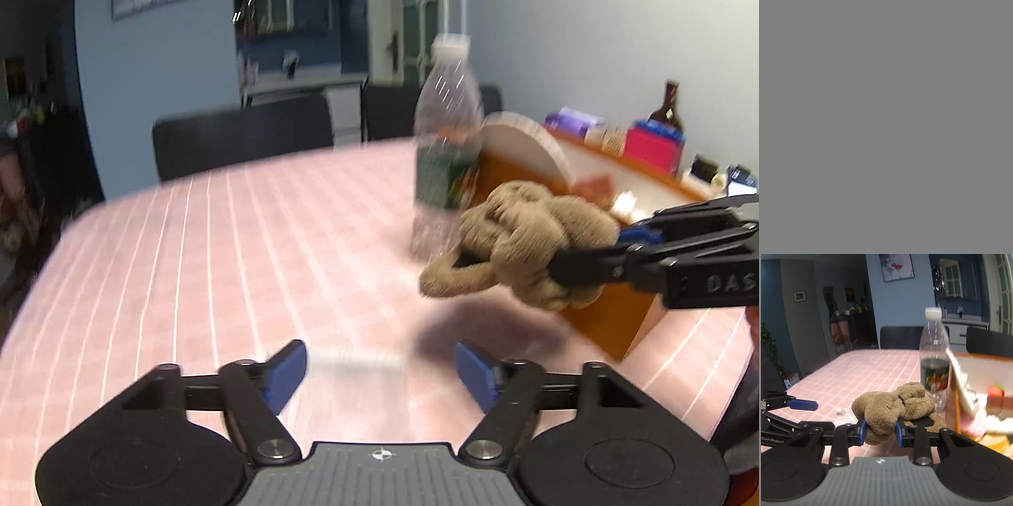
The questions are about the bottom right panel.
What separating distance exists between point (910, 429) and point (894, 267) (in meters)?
2.102

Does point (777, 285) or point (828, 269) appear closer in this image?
point (777, 285)

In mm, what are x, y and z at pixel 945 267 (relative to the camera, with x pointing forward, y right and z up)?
(1773, 1010, 1921)

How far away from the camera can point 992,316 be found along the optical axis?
1374 millimetres

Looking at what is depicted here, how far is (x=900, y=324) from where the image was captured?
1.941 metres

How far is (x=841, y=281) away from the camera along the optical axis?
8.697ft

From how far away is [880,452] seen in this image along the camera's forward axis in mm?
238

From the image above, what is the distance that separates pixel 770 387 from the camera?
1.378m

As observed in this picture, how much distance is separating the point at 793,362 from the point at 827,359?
80.0 centimetres

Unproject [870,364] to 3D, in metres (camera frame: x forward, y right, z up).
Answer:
(0.632, -0.070, 0.067)

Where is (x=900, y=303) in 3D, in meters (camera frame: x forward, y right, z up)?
(1.784, 0.194, 1.041)

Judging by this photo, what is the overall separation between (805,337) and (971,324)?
259.0cm

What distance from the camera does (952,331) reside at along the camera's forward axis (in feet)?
5.828

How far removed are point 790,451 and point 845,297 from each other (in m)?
3.581

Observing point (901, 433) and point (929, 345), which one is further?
point (929, 345)

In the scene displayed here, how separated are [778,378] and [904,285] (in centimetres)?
204.3

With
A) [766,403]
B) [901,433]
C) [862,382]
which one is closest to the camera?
[901,433]

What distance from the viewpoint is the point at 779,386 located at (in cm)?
150.5

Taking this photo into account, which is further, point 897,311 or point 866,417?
point 897,311

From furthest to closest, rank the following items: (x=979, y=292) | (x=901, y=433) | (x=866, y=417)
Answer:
1. (x=979, y=292)
2. (x=866, y=417)
3. (x=901, y=433)

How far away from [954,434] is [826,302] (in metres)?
3.093

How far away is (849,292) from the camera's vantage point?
9.747 ft

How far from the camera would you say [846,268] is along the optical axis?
2.666m
